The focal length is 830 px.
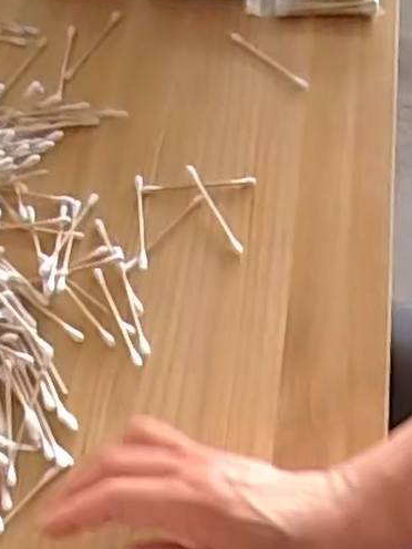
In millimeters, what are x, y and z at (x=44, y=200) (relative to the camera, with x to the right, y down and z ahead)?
(-102, -46, 528)

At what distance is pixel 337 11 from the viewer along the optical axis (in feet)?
2.009

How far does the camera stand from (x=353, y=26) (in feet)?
2.018

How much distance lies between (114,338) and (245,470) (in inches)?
5.35

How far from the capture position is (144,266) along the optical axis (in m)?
0.500

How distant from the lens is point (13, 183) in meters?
0.528

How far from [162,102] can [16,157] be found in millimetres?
114

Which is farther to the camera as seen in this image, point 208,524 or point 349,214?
point 349,214

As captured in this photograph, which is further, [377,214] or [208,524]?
[377,214]

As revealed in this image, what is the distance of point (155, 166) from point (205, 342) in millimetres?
133

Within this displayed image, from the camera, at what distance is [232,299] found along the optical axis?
0.492m

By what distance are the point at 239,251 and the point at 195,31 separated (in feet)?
0.641

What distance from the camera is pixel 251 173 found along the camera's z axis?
54.2cm

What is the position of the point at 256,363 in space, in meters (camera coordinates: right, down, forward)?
(0.029, 0.051, 0.469)

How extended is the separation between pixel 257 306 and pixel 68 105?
197 mm

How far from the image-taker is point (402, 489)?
1.125 ft

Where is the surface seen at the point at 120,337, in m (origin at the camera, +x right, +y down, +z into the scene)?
(-0.049, 0.036, 0.474)

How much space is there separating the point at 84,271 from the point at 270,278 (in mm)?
112

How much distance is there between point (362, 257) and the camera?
1.699 ft

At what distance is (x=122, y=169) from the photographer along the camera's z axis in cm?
54.2
